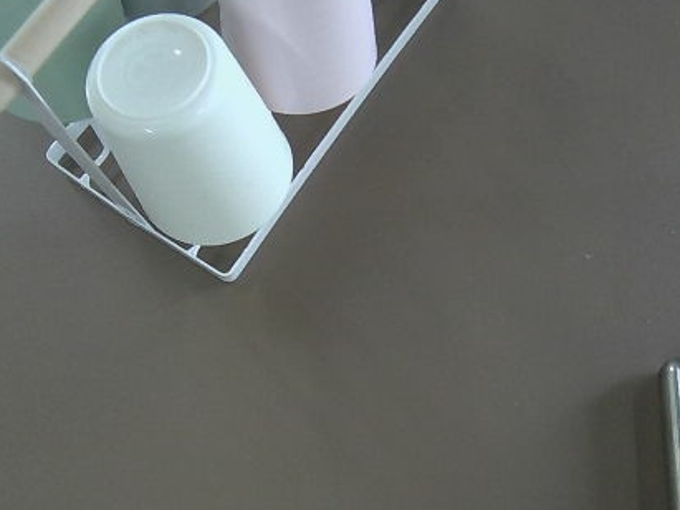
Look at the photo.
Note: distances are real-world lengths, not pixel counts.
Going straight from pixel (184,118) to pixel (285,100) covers 8 cm.
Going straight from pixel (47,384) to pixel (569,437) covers 29 cm.
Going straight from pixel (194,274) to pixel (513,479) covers 21 cm.
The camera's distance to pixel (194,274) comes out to 45 cm.
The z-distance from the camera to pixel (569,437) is 41 cm.
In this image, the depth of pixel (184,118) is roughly 29 cm.
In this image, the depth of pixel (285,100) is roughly 37 cm.
